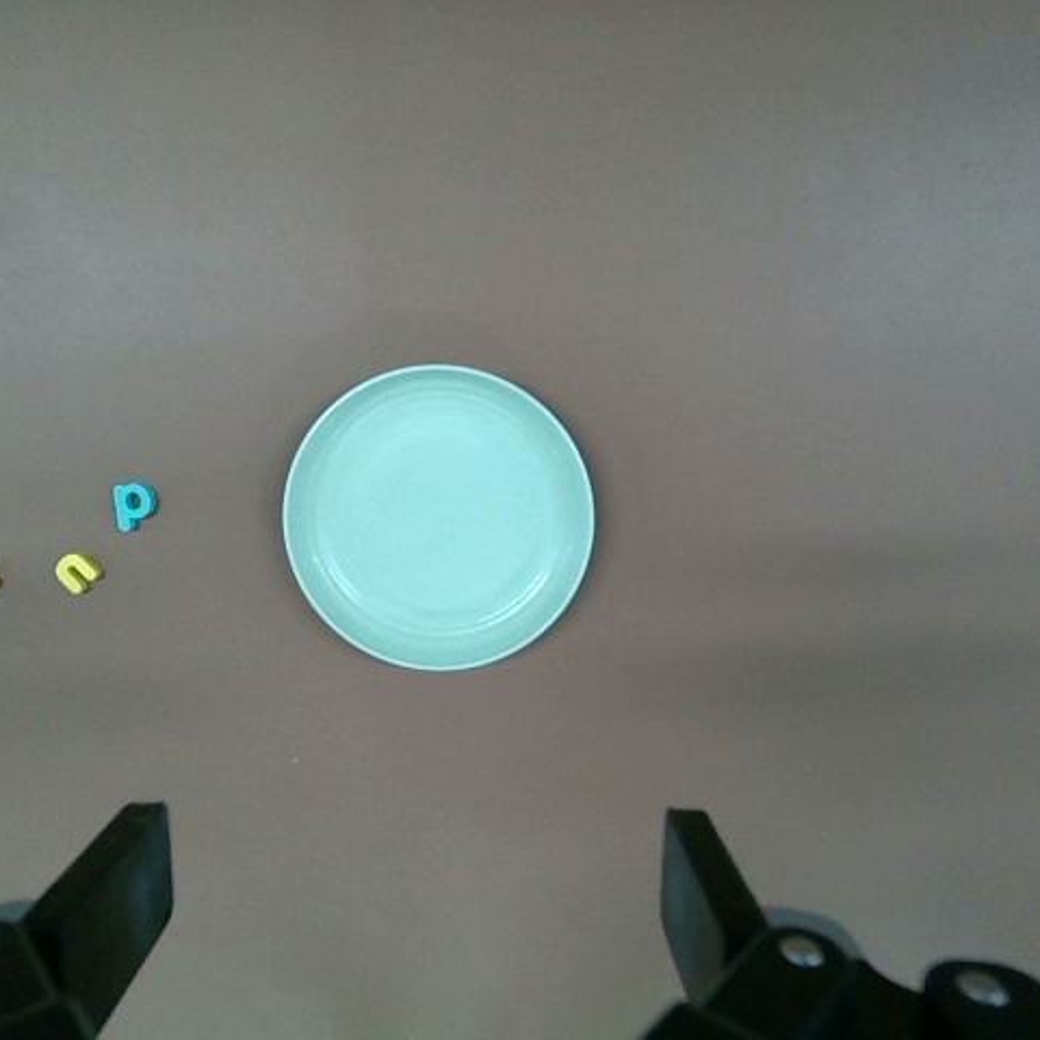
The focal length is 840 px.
| true width of the blue plate (cm) | 19.7 |
